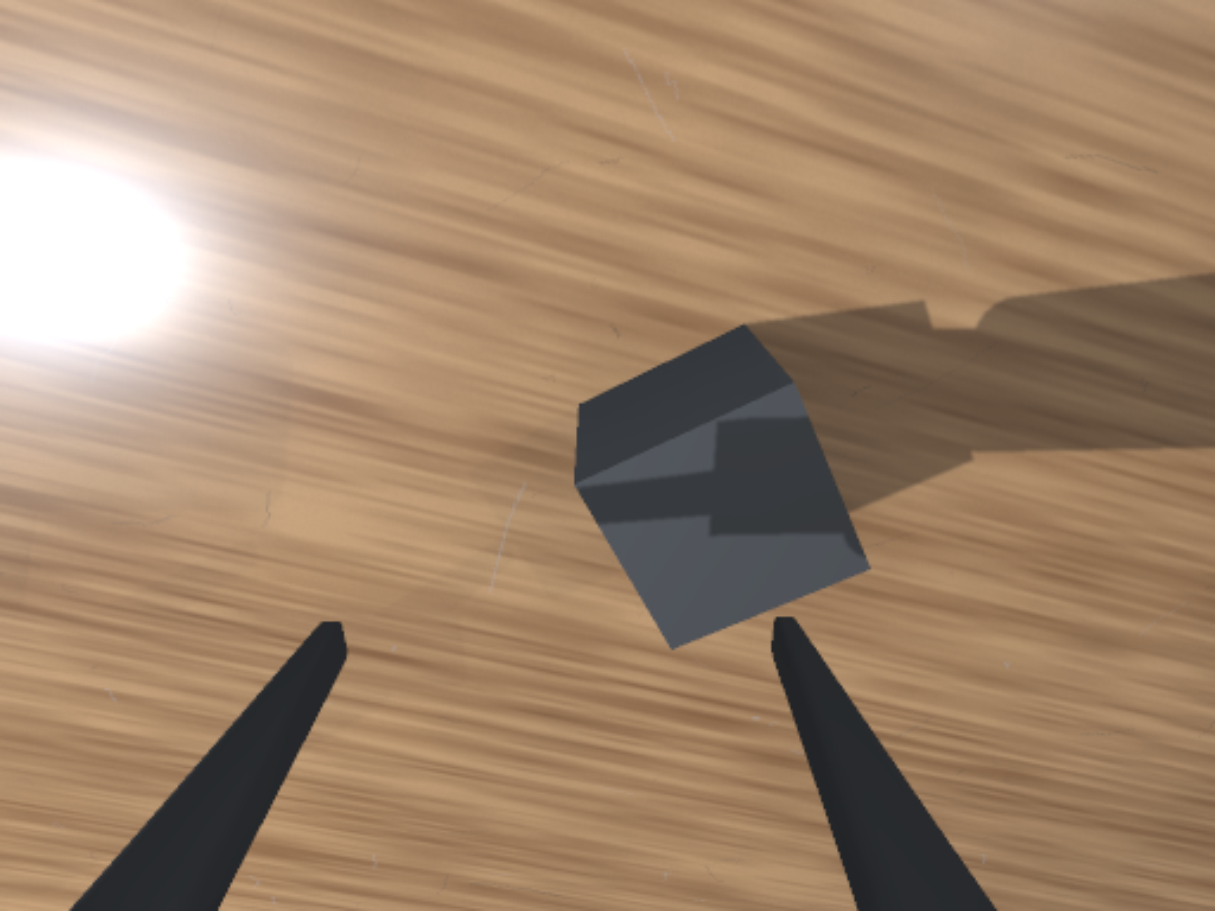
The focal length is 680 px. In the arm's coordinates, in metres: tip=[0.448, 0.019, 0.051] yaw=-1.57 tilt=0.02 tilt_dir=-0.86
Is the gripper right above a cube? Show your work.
Cube: pixel (713, 489)
Where the gripper would land: (573, 435)
Gap right in the image ≈ 0.025 m
Gap up in the image ≈ 0.006 m (measured in the arm's xy plane; from this camera angle, the point appears below the landing spot)
Image right, in the arm's axes = (cos(yaw), sin(yaw)) = (cos(-1.57), sin(-1.57)) = (0.001, -1.000)
Image up, in the arm's axes = (-sin(yaw), cos(yaw)) = (1.000, 0.001)
Move = gap right × image right + gap up × image up = 0.025 × (0.001, -1.000) + 0.006 × (1.000, 0.001) = (0.006, -0.025) m
Goal = tip + move = (0.448, 0.019) + (0.006, -0.025) = (0.454, -0.006) m
Length of the move = √(0.006² + (-0.025)²) = 0.026 m
Lined up (within 0.02 m)? 0.026 ≥ 0.02, so no
